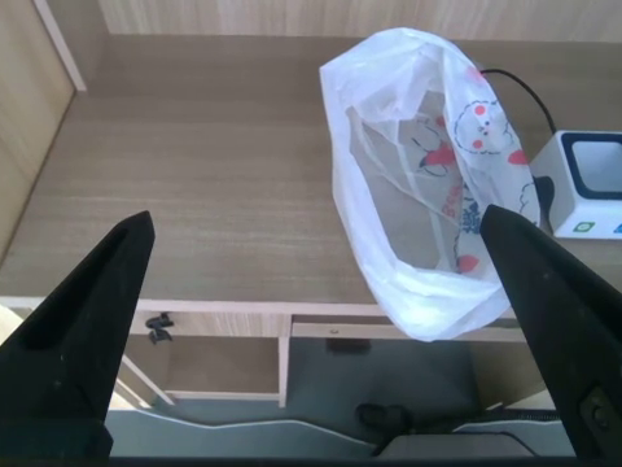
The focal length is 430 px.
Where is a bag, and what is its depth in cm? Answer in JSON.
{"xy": [429, 161], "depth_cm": 55.5}
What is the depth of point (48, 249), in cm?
48.5
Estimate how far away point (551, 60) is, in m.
0.685
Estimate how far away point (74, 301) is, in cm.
9.2
